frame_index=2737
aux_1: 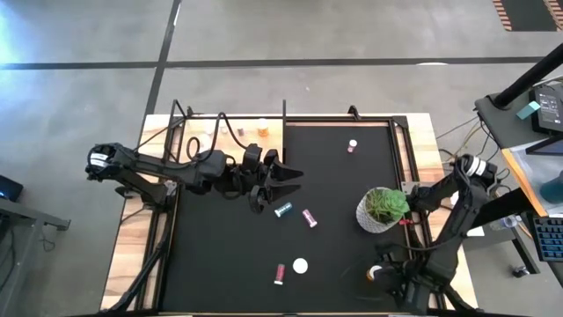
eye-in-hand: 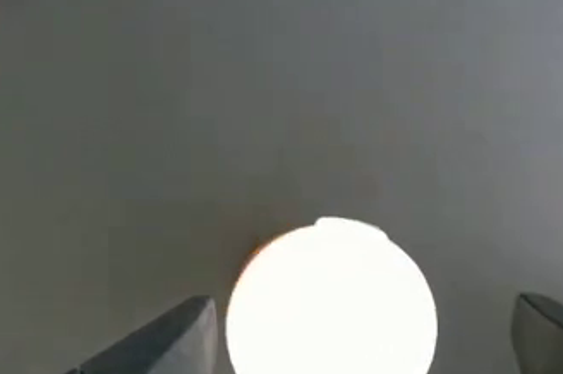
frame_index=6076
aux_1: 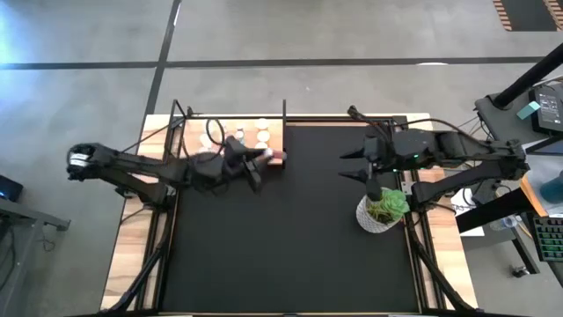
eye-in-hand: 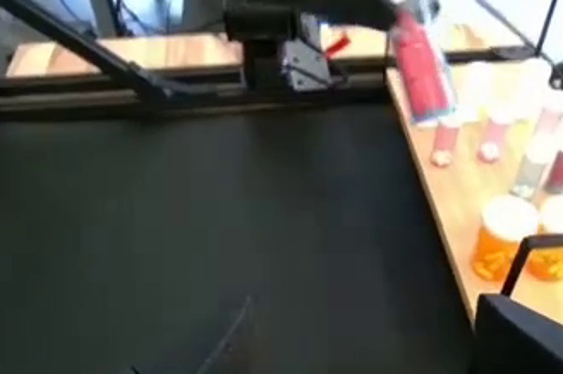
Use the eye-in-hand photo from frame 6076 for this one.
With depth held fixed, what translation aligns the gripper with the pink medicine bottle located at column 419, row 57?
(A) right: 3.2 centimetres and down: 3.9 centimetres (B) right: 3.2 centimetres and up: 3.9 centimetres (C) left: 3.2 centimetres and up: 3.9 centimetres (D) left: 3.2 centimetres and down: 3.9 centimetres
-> (B) right: 3.2 centimetres and up: 3.9 centimetres
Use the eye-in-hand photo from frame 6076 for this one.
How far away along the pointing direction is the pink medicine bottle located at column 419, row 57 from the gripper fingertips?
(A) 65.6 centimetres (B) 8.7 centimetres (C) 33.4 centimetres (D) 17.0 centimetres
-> (D) 17.0 centimetres
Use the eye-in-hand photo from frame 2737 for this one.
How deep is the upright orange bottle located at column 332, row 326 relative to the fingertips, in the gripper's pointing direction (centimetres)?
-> 0.5 centimetres
